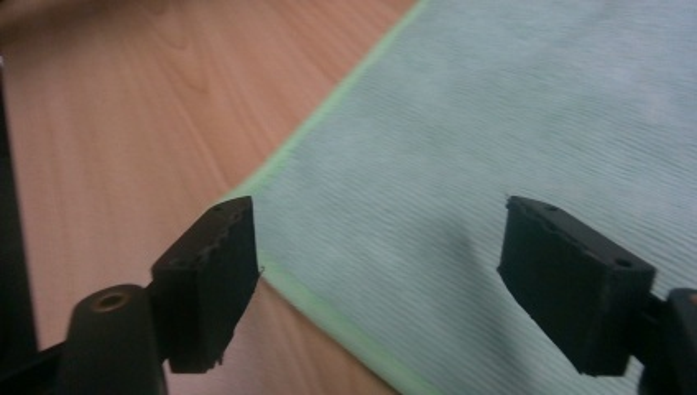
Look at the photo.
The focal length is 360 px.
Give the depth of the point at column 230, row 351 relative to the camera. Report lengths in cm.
12.5 cm.
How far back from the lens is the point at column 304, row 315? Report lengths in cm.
12.7 cm.
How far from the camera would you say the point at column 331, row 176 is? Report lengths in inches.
5.9 in.
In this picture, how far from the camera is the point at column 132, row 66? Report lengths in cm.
19.9 cm.
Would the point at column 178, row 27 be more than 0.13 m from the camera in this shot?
Yes.
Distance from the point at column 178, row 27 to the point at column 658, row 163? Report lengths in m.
0.246 m.
